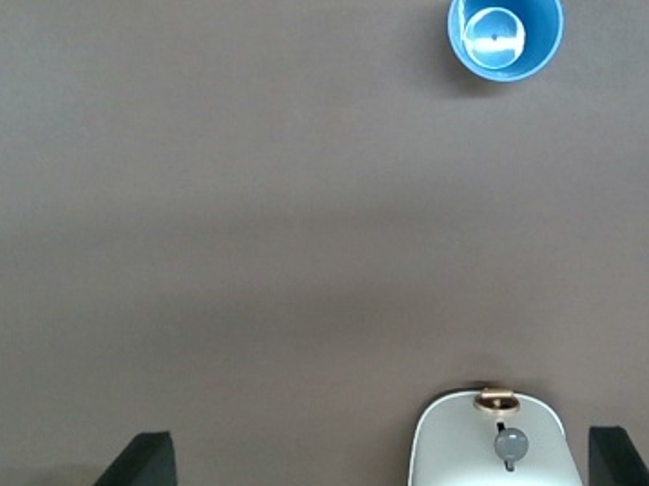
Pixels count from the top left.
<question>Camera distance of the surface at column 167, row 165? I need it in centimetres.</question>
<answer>65.2 centimetres</answer>
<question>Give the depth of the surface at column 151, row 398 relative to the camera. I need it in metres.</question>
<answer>0.700 metres</answer>
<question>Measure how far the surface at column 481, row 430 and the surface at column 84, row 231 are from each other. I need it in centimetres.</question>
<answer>39.6 centimetres</answer>
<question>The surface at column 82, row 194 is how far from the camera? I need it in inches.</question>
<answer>26.4 inches</answer>
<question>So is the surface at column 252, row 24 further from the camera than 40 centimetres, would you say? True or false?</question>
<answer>True</answer>
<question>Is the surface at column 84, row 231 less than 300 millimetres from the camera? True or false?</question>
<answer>False</answer>
